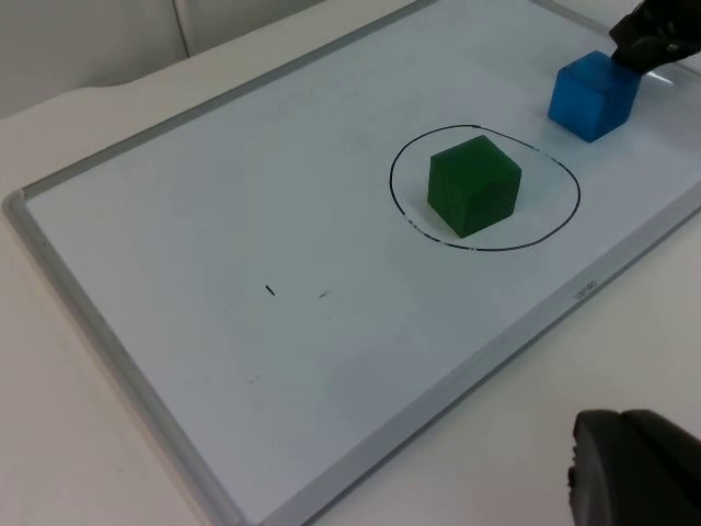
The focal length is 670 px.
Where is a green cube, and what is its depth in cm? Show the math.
Position in the image: (473, 184)
Edge pixels: (430, 205), (517, 165)
Span in pixels = sqrt((517 - 430)**2 + (205 - 165)**2) = 96 px
Actual span ~ 7.4 cm
Distance = focal length * actual span / span in pixels = 670 * 7.4 / 96 = 51.6 cm
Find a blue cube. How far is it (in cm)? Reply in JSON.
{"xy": [592, 98], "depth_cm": 58.1}
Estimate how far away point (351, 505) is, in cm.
39.4
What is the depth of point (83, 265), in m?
0.529
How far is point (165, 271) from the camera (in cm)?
52.0
